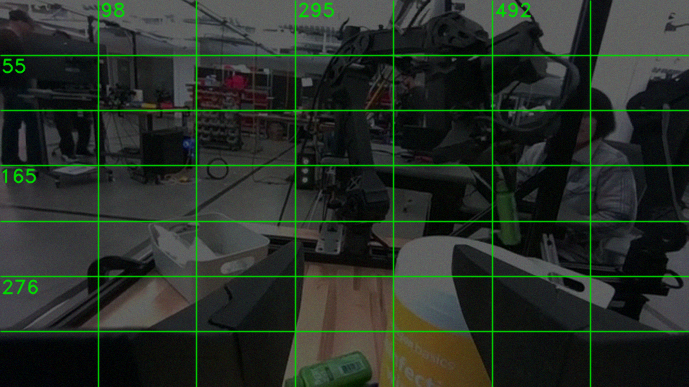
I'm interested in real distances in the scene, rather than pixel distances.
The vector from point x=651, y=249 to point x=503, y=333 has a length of 85.5 cm.
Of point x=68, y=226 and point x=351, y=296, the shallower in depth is point x=351, y=296.
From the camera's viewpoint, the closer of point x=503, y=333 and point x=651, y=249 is point x=503, y=333.
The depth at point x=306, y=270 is 66.9 cm.
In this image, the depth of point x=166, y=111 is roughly 421.4 cm.
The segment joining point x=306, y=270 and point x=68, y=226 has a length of 292.1 cm.
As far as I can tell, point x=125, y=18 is 437.2 cm from the camera.
